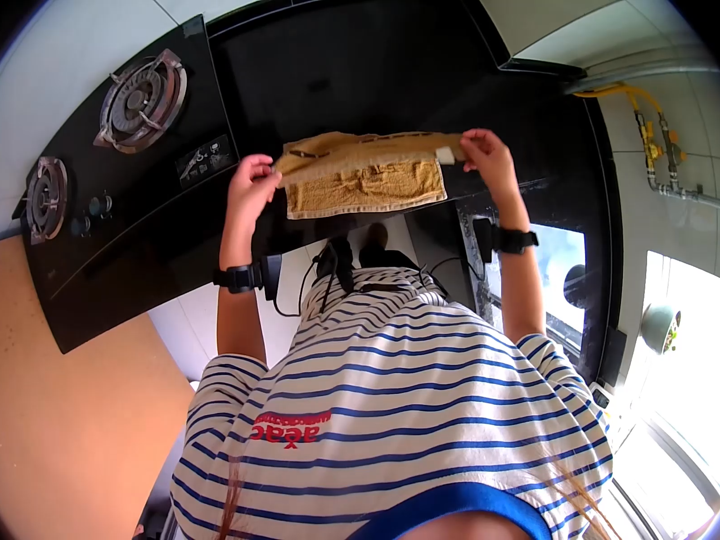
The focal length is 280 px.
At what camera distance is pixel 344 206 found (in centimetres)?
54.1

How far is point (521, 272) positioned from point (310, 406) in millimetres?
342

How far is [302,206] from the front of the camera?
1.746ft

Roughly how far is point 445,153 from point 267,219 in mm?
518

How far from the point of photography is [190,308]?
53.08 inches

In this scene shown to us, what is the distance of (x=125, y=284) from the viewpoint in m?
0.438

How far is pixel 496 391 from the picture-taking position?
18.4 centimetres

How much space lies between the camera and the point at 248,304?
36.2cm

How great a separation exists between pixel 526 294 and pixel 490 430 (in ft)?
0.883

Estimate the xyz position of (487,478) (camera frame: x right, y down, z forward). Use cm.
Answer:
(7.8, 12.4, 11.8)

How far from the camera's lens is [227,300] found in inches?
13.79

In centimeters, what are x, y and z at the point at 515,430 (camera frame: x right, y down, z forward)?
(11.5, 11.5, 15.4)

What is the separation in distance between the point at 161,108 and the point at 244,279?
1.187ft

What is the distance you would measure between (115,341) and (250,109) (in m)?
1.218

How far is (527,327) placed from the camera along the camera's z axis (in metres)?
0.358

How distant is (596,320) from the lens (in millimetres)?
756

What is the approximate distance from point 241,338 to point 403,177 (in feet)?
1.384

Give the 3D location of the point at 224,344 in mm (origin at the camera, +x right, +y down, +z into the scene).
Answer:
(-193, 104, 350)
